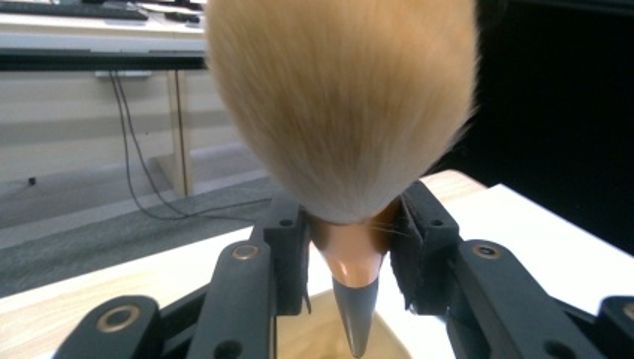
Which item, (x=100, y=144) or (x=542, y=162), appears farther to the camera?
(x=100, y=144)

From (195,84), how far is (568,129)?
50.93 inches

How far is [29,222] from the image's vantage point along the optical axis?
124.5cm

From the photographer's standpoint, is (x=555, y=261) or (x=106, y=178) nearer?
(x=555, y=261)

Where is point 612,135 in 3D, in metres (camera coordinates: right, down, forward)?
(0.781, -0.117, 0.853)

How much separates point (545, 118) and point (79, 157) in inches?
61.44

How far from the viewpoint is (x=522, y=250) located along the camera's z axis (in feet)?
1.54

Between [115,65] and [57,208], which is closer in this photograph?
[115,65]

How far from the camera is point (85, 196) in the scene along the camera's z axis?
1.40m

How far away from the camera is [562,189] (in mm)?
972

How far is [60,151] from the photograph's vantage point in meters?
1.10

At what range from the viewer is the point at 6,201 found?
4.312 ft

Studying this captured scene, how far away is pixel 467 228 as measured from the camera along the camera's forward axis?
1.628 feet

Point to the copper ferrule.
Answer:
(352, 259)

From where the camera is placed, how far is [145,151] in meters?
1.28

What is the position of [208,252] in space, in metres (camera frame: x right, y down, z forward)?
(-0.136, 0.091, 0.405)

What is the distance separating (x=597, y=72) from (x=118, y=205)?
1737mm

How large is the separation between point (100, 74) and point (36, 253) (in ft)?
2.20
